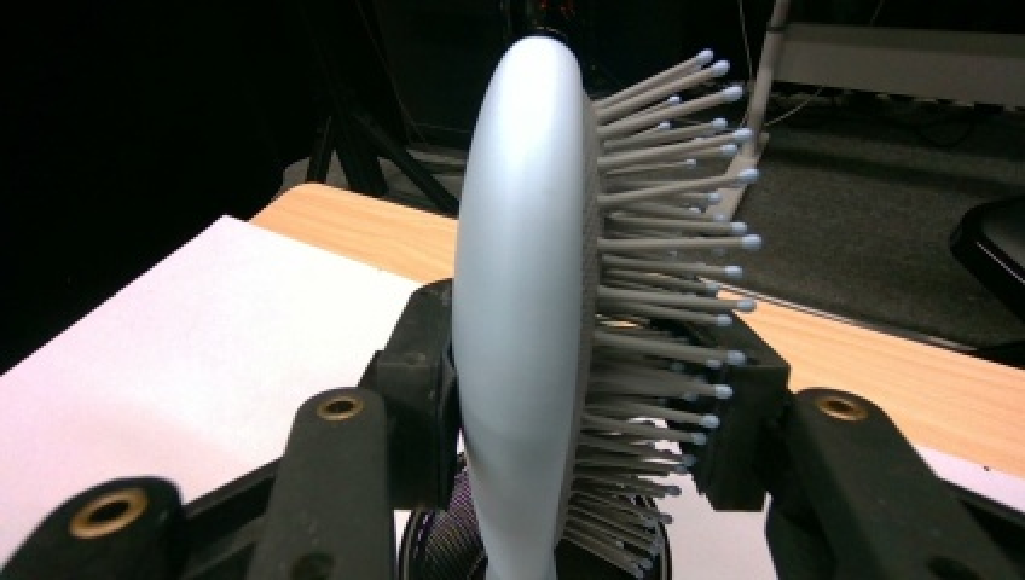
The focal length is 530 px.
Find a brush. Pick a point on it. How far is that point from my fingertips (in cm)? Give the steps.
Where the fingertips would meet: at (553, 319), depth: about 11.2 cm
Brush: at (549, 329), depth: about 6.8 cm
Ahead = object depth - fingertip depth = 6.8 - 11.2 = -4.4 cm
Right of the fingertips: about -0.4 cm
Down from the fingertips: about -0.1 cm
Distance = sqrt(ahead^2 + right^2 + down^2) = sqrt((-4.4)^2 + (-0.4)^2 + (-0.1)^2) = 4.4 cm
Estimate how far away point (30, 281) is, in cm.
94.4
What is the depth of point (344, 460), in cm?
6.1
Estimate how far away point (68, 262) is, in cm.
99.2
